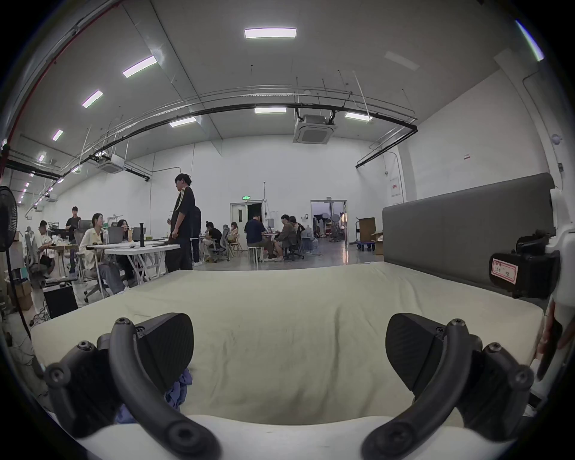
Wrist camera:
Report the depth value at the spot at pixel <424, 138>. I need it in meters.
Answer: Estimated at 5.098 m.
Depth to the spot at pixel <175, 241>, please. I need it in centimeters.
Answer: Its depth is about 186.6 cm.
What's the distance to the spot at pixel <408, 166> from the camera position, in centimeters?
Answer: It's roughly 633.5 cm from the lens.
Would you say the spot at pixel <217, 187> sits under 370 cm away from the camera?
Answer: Nope.
